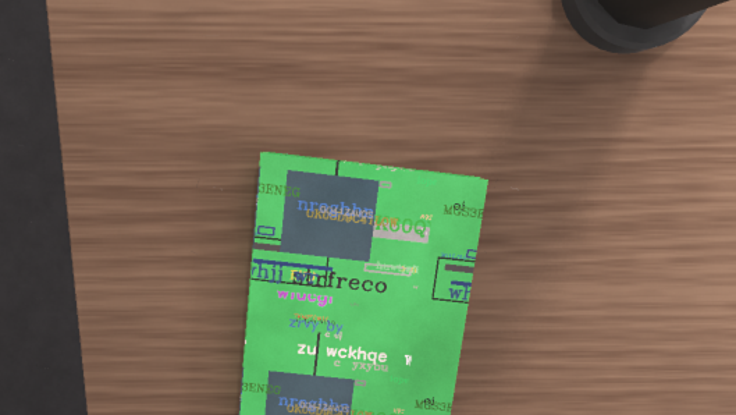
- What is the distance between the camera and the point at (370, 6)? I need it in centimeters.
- 31.2 cm or so.
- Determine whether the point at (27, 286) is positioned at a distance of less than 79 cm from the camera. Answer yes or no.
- no
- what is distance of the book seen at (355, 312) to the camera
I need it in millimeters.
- It's 320 mm away.
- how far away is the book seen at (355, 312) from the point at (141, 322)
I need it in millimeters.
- Close to 152 mm.
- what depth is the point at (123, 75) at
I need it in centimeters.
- The camera is 31.5 cm from the point at (123, 75).
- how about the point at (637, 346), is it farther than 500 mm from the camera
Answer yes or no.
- no
